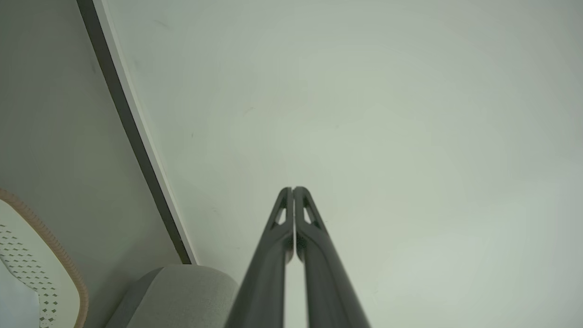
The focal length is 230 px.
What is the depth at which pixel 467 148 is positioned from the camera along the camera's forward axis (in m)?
0.658

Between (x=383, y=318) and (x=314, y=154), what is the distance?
99.6 cm

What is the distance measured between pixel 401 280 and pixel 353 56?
915 mm

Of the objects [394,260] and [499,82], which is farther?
[394,260]

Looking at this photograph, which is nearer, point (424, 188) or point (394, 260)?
point (424, 188)

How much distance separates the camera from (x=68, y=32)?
0.490 metres

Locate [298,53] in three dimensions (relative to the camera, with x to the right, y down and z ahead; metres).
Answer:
(0.016, -0.265, 0.562)

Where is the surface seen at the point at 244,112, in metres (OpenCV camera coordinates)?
(-0.130, -0.141, 0.633)

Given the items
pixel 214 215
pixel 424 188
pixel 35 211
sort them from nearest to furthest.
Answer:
pixel 35 211, pixel 424 188, pixel 214 215

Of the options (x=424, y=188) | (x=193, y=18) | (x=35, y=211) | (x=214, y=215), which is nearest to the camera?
(x=35, y=211)

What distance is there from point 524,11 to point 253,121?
678mm

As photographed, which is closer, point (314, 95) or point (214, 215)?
point (314, 95)

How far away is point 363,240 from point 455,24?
69.9 centimetres

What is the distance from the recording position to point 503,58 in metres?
0.544

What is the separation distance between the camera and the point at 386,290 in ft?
3.245

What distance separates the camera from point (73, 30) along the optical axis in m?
0.502

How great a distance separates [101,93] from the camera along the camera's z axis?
0.579 metres

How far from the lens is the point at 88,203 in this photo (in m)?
0.532

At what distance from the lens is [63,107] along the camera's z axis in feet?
1.573

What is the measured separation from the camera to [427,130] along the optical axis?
0.640 m

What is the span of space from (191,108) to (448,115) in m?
0.697

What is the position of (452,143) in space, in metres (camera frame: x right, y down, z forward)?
(0.462, -0.058, 0.655)

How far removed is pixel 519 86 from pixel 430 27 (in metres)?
0.289
